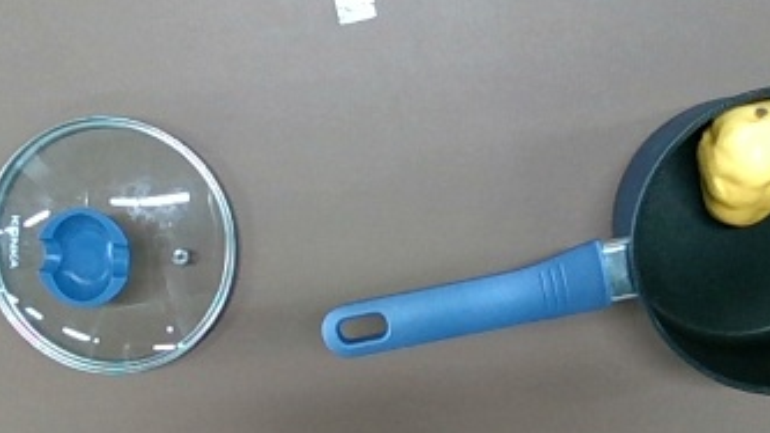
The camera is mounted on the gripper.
Prompt: If x runs from the photo's left edge rightward, is the yellow potato's x minus the blue handle's x positive?
A. no
B. yes
Response: B.

Prompt: If the frame were rotated by two half-turns, where would the yellow potato sit relative to the blue knob, left or right?
A. right
B. left
Response: A.

Prompt: For a person standing where the camera is and facing the same way, which hand, right or left, is nearer to the blue knob?
A. left
B. right
Response: A.

